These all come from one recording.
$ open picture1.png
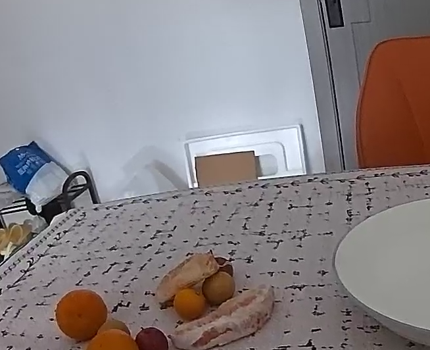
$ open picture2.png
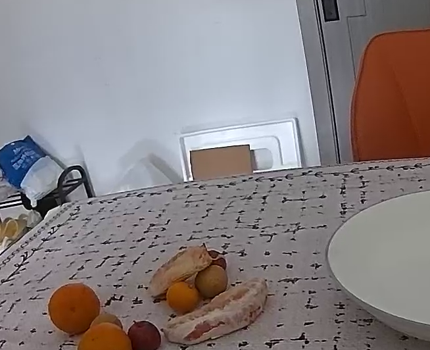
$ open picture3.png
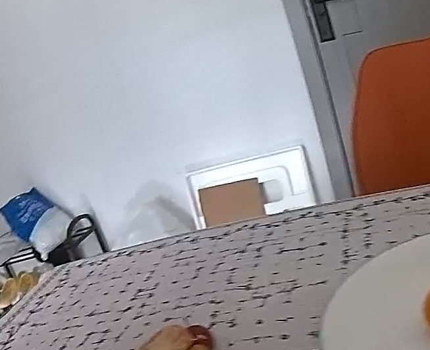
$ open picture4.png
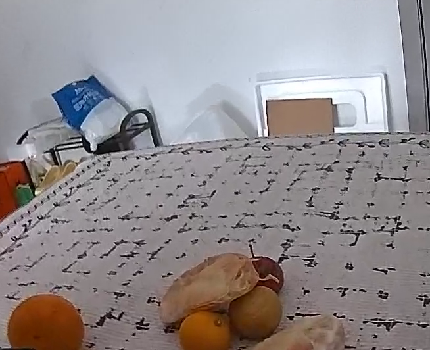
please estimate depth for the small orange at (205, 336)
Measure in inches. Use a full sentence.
From the lens, the small orange at (205, 336) is about 8.8 inches away.

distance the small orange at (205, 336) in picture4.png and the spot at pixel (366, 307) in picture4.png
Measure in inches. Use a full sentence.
The small orange at (205, 336) in picture4.png and the spot at pixel (366, 307) in picture4.png are 3.3 inches apart.

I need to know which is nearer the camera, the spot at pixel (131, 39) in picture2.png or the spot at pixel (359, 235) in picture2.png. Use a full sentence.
Measured from the camera, the closer of the spot at pixel (131, 39) in picture2.png and the spot at pixel (359, 235) in picture2.png is the spot at pixel (359, 235) in picture2.png.

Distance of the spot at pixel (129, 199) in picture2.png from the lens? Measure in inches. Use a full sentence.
The spot at pixel (129, 199) in picture2.png lies at roughly 26.9 inches from the camera.

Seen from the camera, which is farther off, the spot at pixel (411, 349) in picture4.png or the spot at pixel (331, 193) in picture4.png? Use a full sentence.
Between the spot at pixel (411, 349) in picture4.png and the spot at pixel (331, 193) in picture4.png, the object deeper in the scene is the spot at pixel (331, 193) in picture4.png.

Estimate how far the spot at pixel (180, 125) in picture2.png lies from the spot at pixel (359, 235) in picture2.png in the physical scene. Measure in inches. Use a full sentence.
A string stretched from the spot at pixel (359, 235) in picture2.png to the spot at pixel (180, 125) in picture2.png would measure 64.5 inches.

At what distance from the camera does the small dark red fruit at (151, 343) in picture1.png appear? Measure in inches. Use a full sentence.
Measured from the camera, the small dark red fruit at (151, 343) in picture1.png is 13.1 inches away.

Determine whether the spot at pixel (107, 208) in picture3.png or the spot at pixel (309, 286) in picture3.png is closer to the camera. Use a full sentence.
Between the spot at pixel (107, 208) in picture3.png and the spot at pixel (309, 286) in picture3.png, the one more in the foreground is the spot at pixel (309, 286) in picture3.png.

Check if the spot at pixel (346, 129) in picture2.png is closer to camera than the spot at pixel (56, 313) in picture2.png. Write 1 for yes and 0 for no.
0

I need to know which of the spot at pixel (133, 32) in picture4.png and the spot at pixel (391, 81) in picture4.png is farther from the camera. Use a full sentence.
Of the two, the spot at pixel (133, 32) in picture4.png and the spot at pixel (391, 81) in picture4.png, the farther is the spot at pixel (133, 32) in picture4.png.

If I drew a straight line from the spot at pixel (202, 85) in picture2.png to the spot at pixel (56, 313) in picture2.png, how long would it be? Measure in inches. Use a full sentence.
The distance from the spot at pixel (202, 85) in picture2.png to the spot at pixel (56, 313) in picture2.png is 62.5 inches.

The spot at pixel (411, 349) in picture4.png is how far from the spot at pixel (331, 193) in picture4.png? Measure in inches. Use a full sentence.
Measured point to point, the spot at pixel (331, 193) in picture4.png and the spot at pixel (411, 349) in picture4.png are 6.7 inches apart.

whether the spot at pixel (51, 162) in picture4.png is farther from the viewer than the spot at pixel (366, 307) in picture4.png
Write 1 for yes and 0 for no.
1

